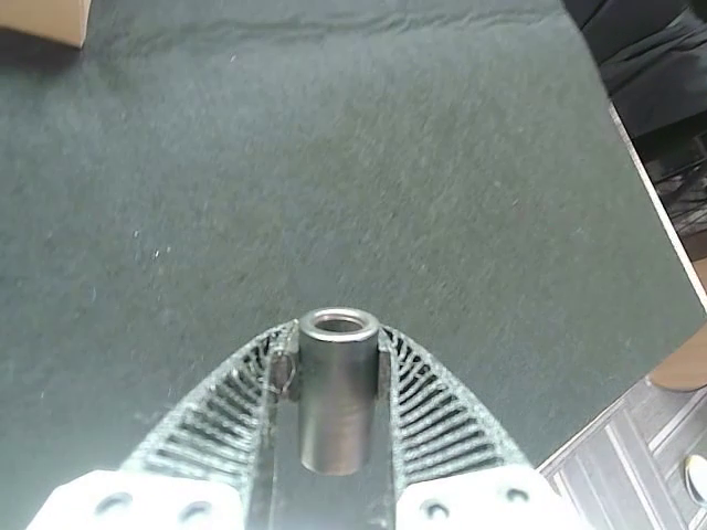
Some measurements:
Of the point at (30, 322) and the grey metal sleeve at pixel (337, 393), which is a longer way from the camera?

the point at (30, 322)

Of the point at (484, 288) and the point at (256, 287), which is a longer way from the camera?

the point at (484, 288)

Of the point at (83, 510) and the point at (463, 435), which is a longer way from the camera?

the point at (463, 435)

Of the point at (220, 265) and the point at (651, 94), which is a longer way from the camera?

the point at (651, 94)

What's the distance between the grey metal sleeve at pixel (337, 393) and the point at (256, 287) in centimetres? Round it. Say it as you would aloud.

fifteen centimetres

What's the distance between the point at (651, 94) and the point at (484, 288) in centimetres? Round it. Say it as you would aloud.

sixty-eight centimetres

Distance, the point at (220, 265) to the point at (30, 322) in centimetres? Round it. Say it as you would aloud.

eight centimetres

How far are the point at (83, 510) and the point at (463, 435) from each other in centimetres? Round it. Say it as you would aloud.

six centimetres

